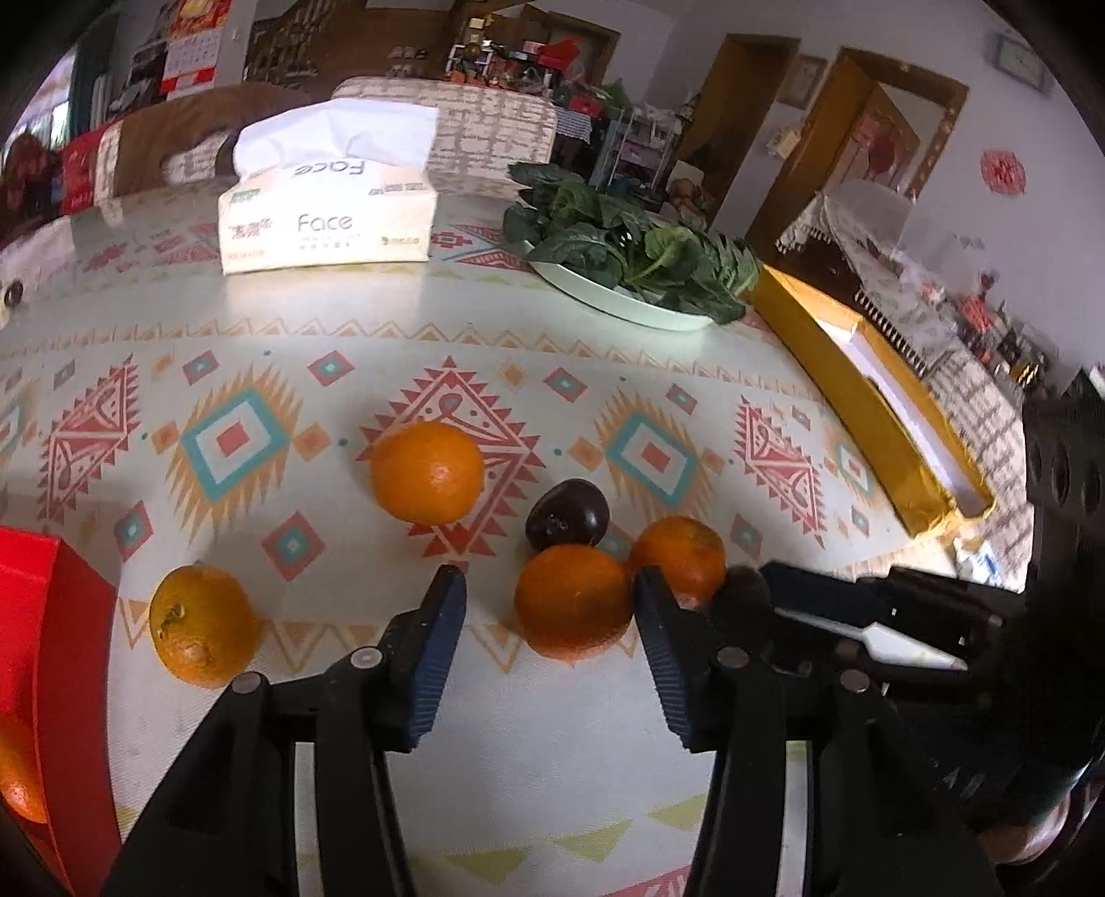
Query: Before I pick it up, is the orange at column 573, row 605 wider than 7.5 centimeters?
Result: No
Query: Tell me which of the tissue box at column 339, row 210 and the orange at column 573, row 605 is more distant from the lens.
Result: The tissue box, it's more distant.
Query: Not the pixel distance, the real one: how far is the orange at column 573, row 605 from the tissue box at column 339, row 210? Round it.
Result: Approximately 24 centimeters.
